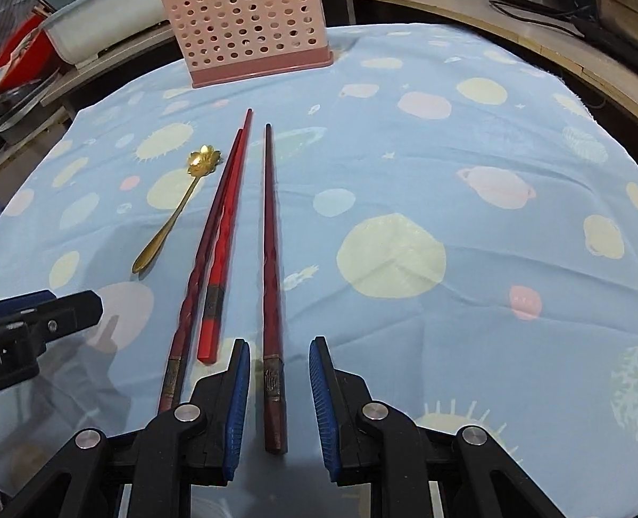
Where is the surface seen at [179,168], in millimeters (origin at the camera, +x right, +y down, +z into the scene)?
(-112, -75, 244)

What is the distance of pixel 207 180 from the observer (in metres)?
0.226

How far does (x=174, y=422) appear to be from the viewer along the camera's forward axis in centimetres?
6.7

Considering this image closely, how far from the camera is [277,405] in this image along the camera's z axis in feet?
0.389

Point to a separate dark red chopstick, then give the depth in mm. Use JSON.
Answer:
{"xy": [270, 283], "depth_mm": 157}

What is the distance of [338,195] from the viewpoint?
0.636 ft

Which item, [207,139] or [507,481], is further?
[207,139]

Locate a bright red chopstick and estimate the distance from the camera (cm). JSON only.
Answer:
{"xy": [222, 241], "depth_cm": 17.8}

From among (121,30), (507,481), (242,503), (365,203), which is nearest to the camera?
(507,481)

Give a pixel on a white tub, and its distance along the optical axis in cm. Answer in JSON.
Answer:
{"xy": [100, 12], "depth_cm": 46.9}

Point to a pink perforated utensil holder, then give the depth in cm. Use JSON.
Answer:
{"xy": [250, 28], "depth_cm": 30.8}

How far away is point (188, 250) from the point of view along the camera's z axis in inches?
7.25

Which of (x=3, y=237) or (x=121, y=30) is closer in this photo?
(x=3, y=237)

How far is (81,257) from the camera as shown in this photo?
0.197 metres

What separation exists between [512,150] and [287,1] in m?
0.280

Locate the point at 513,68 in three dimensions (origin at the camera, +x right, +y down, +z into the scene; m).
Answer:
(0.258, -0.241, 0.317)

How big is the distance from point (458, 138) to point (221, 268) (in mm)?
191

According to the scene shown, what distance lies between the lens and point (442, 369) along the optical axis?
0.404 feet

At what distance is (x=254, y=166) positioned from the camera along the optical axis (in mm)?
227

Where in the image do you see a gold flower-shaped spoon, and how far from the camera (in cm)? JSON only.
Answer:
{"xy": [177, 208], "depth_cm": 21.0}

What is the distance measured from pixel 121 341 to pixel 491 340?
0.597 ft

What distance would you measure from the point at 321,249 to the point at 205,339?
73mm
